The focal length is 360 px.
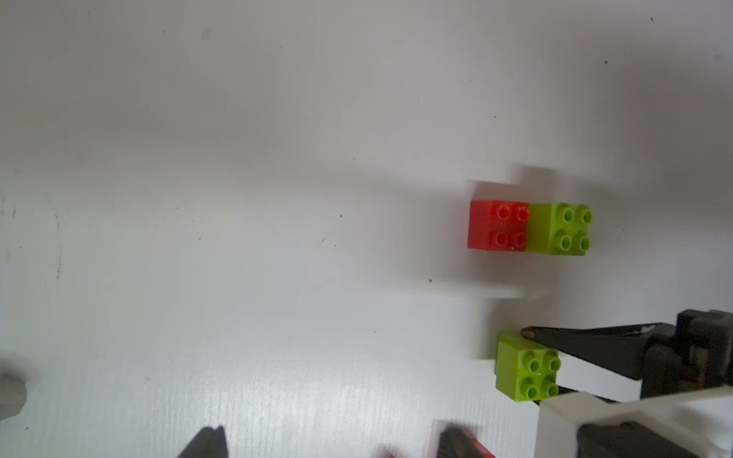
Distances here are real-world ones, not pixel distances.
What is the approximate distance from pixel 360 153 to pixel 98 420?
0.206m

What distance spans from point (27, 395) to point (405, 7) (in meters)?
0.296

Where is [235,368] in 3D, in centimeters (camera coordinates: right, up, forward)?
(-7.9, -7.8, 20.4)

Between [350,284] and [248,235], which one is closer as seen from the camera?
[248,235]

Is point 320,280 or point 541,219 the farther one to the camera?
point 541,219

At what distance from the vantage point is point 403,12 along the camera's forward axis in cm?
23.7

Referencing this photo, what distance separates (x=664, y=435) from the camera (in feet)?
0.487

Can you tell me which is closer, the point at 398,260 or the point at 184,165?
the point at 184,165

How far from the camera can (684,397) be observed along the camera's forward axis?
0.165 meters

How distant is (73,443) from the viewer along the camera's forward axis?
17.2 centimetres

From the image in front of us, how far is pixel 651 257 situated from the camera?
1.106 feet

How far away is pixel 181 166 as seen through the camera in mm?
190

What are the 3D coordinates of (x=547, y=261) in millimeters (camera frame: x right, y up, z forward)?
(138, -24, 293)

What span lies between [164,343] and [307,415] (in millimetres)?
97

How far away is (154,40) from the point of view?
18.3 cm

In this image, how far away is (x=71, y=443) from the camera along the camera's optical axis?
0.564ft

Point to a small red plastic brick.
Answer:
[486,455]

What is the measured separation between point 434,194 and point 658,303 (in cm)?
24.7
